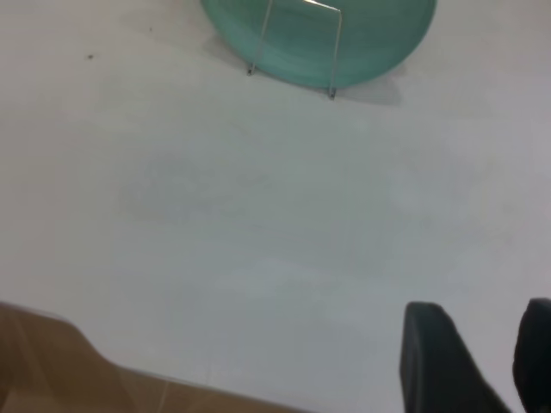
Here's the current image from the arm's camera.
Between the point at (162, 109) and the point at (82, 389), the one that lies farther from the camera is the point at (162, 109).
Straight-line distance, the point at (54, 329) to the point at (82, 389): 5.0 cm.
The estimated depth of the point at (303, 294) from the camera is 43.3 cm.
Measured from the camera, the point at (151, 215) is 45.0 cm away.
